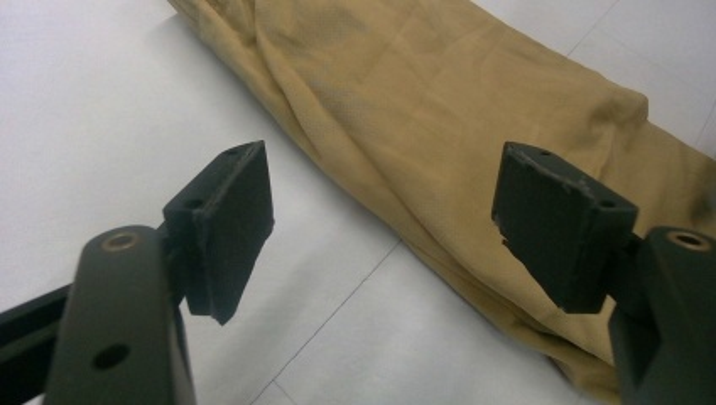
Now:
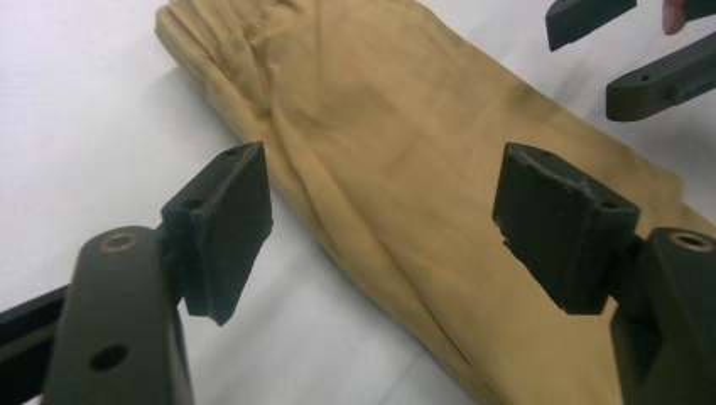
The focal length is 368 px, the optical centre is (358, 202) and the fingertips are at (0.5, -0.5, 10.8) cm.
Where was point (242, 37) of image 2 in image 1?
out of view
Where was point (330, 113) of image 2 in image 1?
[307, 34]
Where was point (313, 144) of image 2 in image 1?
[293, 60]
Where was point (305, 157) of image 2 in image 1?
[286, 72]
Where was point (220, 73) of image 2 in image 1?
[209, 7]
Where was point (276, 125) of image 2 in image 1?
[260, 48]
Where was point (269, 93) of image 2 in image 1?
[253, 20]
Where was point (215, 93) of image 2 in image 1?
[205, 25]
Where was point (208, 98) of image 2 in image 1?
[201, 33]
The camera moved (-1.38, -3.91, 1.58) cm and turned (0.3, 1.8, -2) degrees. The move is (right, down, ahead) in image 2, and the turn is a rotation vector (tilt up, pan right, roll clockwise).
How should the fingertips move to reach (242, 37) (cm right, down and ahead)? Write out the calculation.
In image 1: out of view, so can't triangulate
Depth by eye ≈ 14.9 cm
Right of the camera = (x − centre x) × depth ÷ focal length = (242 − 358) × 14.9 ÷ 368 = -4.7 cm
Down from the camera = (y − centre y) × depth ÷ focal length = (37 − 202) × 14.9 ÷ 368 = -6.7 cm
Offset = (right, down, depth) − fingertips = (-4.7, -6.7, 14.9) − (0.5, -0.5, 10.8) = (-5.2, -6.2, 4.1) cm
Between the fingers? no
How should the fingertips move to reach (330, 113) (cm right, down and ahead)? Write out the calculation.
In image 1: (307, 34)
Lens distortion: small
With the camera's turn undone = (307, 34) rotated by (-0.3, -1.8, 2) degrees = (301, 34)
Shift in y = 34 − 113 = -79 px
Pixels from centre = 34 − 202 = -168 px
Depth = (focal length × move down − pixels from centre × move ahead) ÷ shift = (368 × (-3.91) − (-168) × 1.58) ÷ (-79) = (-1438.88 − (-265.44)) ÷ (-79) = -1173.44 ÷ (-79) = 14.9 cm
Right of the camera = (x − centre x) × depth ÷ focal length = (330 − 358) × 14.9 ÷ 368 = -1.1 cm
Down from the camera = (y − centre y) × depth ÷ focal length = (113 − 202) × 14.9 ÷ 368 = -3.6 cm
Offset = (right, down, depth) − fingertips = (-1.1, -3.6, 14.9) − (0.5, -0.5, 10.8) = (-1.6, -3.1, 4.1) cm
Between the fingers? no
